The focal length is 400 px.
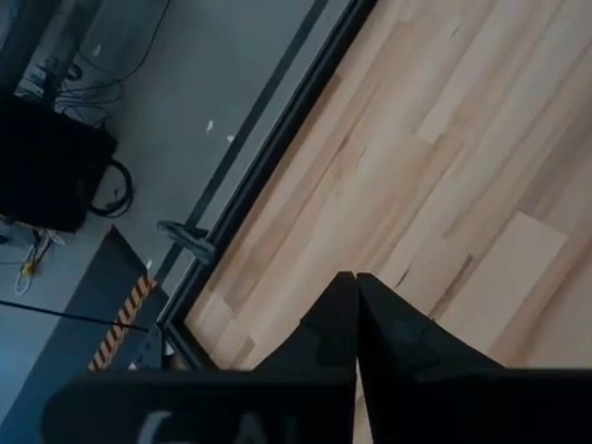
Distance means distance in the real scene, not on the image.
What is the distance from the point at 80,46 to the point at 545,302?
3440 millimetres

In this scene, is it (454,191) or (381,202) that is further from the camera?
(381,202)

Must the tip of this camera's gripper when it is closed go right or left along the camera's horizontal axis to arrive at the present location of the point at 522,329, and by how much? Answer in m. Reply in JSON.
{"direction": "right", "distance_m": 0.158}

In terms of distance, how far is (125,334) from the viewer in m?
2.056

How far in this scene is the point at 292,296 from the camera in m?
0.427

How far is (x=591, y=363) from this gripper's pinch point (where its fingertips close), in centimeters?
26.1

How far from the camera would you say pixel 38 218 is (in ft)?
7.640

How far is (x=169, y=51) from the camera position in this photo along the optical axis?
7.928ft

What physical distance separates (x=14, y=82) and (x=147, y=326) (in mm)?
1598

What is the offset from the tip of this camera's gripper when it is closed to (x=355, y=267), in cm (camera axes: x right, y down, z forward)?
(4.2, 2.4, 28.3)

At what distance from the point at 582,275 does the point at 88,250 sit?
8.565 ft

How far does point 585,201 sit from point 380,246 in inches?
6.76

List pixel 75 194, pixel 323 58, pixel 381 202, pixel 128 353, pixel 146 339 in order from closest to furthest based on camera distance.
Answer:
pixel 381 202, pixel 323 58, pixel 146 339, pixel 128 353, pixel 75 194

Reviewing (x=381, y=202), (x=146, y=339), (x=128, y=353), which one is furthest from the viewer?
(x=128, y=353)

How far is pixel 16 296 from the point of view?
286.5cm

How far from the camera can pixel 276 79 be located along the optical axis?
6.022 ft

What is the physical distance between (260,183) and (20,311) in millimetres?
3005

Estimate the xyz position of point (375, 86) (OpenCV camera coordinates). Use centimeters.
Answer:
(8.6, -14.5, 42.5)

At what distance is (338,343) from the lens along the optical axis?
0.218 feet

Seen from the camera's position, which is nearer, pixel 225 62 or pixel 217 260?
pixel 217 260

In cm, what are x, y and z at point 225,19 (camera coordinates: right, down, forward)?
(-37.8, -109.1, 217.5)

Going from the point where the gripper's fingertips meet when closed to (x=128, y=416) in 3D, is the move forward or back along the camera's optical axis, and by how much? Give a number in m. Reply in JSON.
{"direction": "back", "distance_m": 0.073}

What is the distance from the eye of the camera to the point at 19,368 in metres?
2.627

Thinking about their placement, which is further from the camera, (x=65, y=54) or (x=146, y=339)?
(x=65, y=54)

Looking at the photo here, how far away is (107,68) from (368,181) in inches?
115.42

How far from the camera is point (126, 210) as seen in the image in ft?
7.566

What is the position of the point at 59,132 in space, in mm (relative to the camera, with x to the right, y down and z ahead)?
(-1290, -490, 2266)
